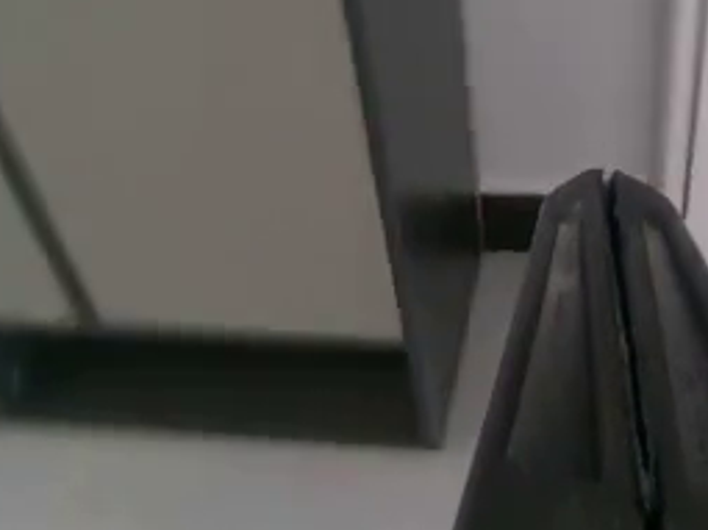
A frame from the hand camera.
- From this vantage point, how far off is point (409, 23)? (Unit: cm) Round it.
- 65 cm.
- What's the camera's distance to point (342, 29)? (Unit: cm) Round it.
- 55 cm.
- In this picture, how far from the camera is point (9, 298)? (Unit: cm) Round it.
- 80 cm.
